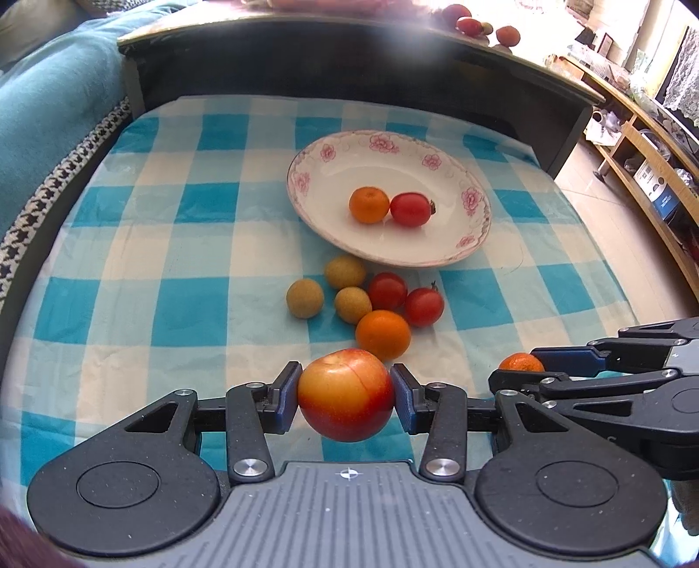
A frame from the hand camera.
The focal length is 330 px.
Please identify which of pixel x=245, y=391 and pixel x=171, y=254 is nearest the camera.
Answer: Pixel x=245, y=391.
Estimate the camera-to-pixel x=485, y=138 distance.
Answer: Around 38.1 centimeters.
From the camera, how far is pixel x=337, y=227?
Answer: Maybe 26.6 centimeters.
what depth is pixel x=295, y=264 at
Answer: I'd estimate 25.1 centimeters.
